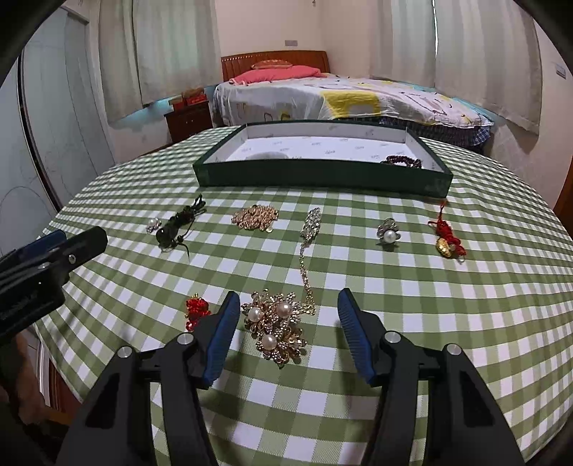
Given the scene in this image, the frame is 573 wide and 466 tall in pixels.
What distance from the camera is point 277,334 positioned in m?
0.117

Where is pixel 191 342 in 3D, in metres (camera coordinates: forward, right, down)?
(0.071, -0.037, 0.038)

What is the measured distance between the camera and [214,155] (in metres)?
0.306

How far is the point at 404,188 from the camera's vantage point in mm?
228

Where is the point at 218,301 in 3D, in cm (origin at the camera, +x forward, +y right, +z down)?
(15.0, -5.2, 4.4)

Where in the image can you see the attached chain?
(304,276)

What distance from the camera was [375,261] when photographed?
16.5 centimetres

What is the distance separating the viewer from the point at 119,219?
25.0cm

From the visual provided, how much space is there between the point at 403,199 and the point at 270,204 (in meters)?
0.152

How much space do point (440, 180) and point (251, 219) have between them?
0.221 metres

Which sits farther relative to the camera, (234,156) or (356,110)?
(356,110)

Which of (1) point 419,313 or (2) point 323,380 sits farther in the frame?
(1) point 419,313

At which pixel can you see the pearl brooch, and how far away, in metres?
(277, 327), 0.119 metres

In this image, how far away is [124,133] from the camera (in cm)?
174.1

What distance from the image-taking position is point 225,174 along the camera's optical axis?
259mm

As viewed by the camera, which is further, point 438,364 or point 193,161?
point 193,161

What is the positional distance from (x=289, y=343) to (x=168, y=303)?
0.331 feet

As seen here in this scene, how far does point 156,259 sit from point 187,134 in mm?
2192

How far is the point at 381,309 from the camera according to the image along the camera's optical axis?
0.134 m
